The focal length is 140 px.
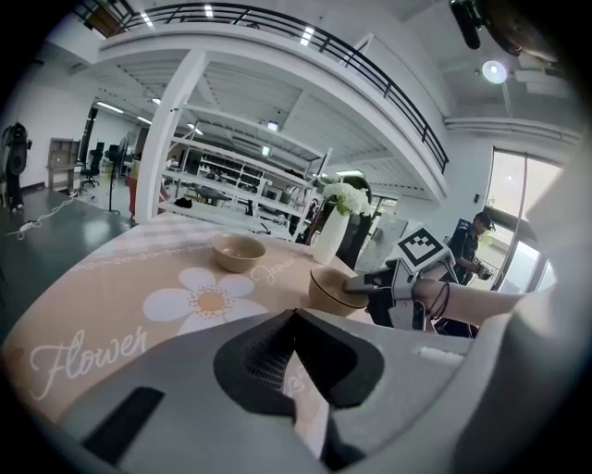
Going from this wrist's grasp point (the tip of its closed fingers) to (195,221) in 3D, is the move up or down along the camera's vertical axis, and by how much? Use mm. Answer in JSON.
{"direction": "up", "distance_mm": 111}

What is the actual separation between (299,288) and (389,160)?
3578mm

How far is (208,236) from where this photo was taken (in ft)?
1.191

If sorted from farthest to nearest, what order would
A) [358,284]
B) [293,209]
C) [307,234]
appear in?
[307,234], [293,209], [358,284]

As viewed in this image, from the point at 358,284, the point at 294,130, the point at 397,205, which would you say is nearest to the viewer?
the point at 358,284

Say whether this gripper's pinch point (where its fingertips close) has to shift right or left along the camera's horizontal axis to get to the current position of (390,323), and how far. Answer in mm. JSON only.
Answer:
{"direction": "right", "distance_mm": 158}

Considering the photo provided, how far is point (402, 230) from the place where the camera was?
2979 millimetres

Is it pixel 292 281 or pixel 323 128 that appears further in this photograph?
pixel 323 128

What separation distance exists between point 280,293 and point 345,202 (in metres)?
0.286

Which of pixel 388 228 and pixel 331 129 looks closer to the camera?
pixel 331 129

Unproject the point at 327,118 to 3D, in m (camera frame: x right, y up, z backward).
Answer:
(0.641, 2.250, -2.117)

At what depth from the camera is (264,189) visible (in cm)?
244.7

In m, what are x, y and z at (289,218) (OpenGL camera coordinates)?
(-0.083, 0.344, -2.423)

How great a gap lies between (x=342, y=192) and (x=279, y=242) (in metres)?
0.289

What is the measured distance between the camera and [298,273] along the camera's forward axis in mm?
360

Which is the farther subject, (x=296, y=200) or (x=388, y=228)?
(x=388, y=228)

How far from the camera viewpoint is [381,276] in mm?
206

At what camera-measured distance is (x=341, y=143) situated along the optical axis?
2792 millimetres

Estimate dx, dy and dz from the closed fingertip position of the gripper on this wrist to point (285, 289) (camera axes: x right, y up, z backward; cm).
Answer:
(-2.5, -5.2, -17.0)

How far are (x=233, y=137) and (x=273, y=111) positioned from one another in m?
2.667

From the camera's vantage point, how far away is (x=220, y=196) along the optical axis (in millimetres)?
3086

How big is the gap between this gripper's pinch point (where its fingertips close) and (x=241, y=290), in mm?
162

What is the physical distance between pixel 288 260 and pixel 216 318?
0.265 m

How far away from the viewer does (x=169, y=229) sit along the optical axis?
308 millimetres

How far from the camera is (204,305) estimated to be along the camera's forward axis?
0.171 meters

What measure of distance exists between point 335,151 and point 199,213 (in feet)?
11.621

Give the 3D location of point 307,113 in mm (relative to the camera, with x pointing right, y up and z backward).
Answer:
(264, 2398, -2142)
